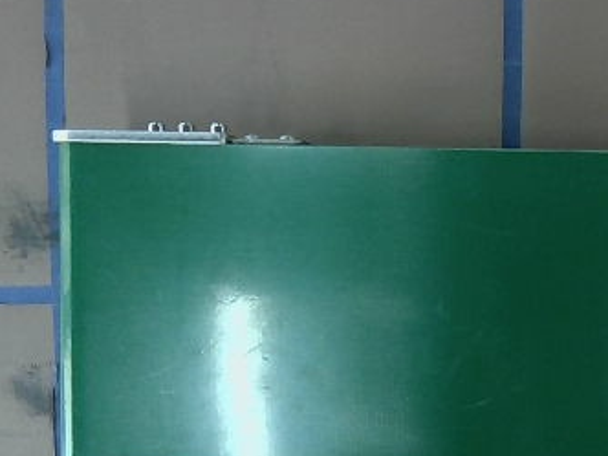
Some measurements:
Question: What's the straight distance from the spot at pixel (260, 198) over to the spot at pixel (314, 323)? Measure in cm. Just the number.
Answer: 6.1

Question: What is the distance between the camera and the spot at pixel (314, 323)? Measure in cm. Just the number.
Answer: 38.5

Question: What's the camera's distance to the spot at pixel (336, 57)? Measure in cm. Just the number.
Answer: 45.3

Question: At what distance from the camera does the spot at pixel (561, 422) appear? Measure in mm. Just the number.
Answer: 365

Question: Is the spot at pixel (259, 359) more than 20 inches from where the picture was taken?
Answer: No

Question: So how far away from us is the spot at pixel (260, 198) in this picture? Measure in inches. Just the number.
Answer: 15.3

